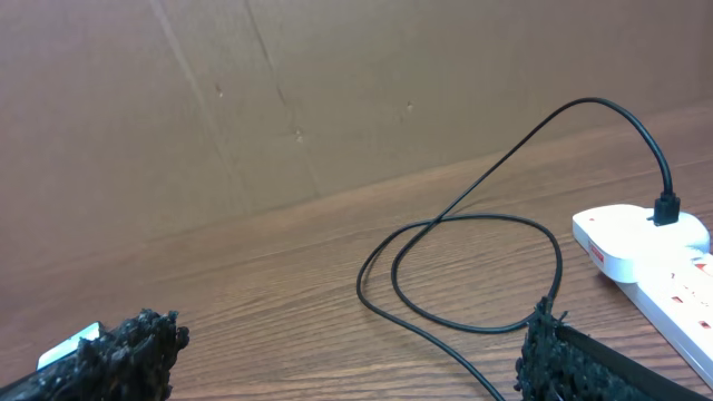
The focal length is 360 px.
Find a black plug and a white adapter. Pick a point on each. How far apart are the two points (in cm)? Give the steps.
Black plug: pixel (666, 207), depth ~ 25.9 cm
White adapter: pixel (652, 256), depth ~ 25.9 cm
Gap in the image plane ~ 3.7 cm
Depth gap = 25.9 - 25.9 = 0.0 cm
Distance = sqrt(gap in the image plane**2 + depth gap**2) = sqrt(3.7**2 + 0.0**2) = 3.7 cm
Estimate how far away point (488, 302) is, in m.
0.328
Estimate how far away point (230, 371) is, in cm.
35.1
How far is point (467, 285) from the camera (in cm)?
35.4
